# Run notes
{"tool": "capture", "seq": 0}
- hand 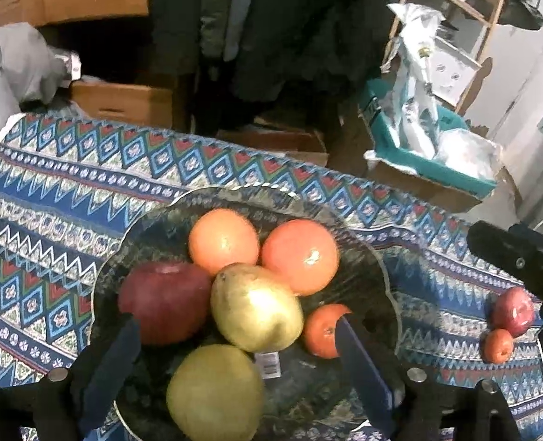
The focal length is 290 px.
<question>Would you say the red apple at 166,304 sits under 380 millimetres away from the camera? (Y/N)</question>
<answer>Y</answer>
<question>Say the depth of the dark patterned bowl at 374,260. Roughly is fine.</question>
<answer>241 millimetres</answer>
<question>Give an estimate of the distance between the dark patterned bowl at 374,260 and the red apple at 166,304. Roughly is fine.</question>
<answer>175 millimetres</answer>
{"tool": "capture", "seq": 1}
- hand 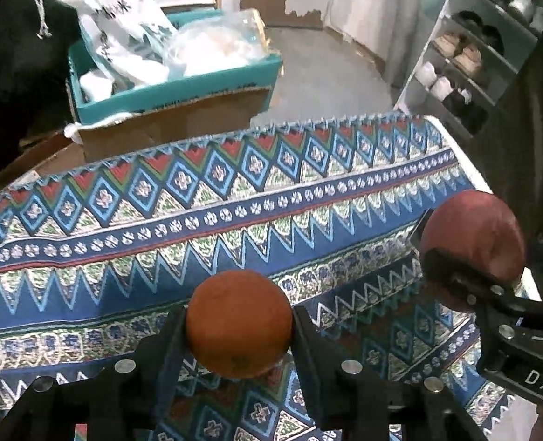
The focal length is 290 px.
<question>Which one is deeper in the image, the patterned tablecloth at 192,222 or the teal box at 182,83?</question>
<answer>the teal box</answer>
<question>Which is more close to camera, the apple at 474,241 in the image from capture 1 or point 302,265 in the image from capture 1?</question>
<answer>the apple at 474,241 in the image from capture 1</answer>
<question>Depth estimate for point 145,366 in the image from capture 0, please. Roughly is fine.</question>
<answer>194 millimetres</answer>
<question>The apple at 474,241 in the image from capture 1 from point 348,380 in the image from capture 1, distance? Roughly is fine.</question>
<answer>101 millimetres</answer>
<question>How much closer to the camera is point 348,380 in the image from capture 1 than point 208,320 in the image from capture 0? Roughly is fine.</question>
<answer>146 millimetres</answer>
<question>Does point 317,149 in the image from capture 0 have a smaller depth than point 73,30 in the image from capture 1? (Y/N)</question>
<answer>N</answer>
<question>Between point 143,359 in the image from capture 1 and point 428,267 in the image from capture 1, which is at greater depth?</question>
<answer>point 428,267 in the image from capture 1</answer>
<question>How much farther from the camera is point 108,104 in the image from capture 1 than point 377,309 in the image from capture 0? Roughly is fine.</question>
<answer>101 millimetres</answer>
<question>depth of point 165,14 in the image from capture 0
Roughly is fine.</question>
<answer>408 millimetres</answer>
